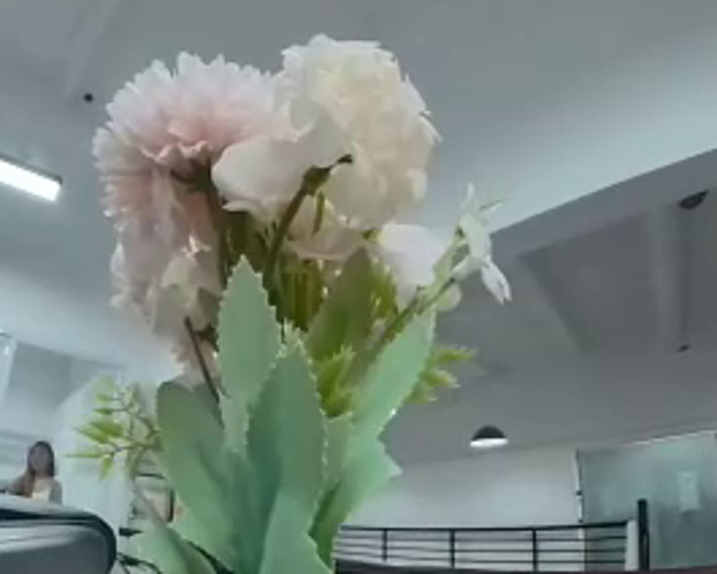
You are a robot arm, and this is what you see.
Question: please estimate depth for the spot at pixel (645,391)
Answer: roughly 5560 millimetres

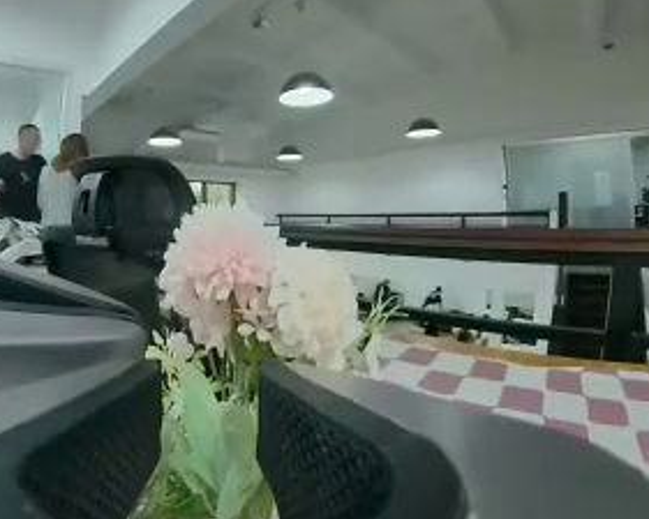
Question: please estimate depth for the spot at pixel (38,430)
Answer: roughly 52 millimetres

